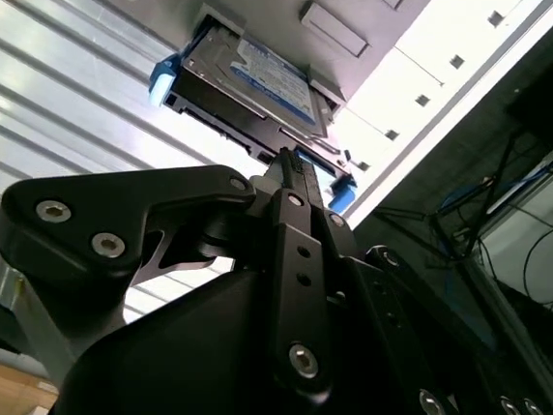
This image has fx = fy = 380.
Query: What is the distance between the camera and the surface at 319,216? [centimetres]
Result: 12.9cm.
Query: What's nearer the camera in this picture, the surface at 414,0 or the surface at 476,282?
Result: The surface at 414,0.
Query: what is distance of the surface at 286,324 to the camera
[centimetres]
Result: 7.3cm.
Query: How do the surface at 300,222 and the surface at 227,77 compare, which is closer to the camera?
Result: The surface at 300,222.
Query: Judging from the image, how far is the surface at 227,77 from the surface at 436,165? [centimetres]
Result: 121.1cm.
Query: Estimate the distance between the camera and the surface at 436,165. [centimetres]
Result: 126.8cm.
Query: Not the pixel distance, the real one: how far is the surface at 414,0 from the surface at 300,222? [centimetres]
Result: 25.1cm.
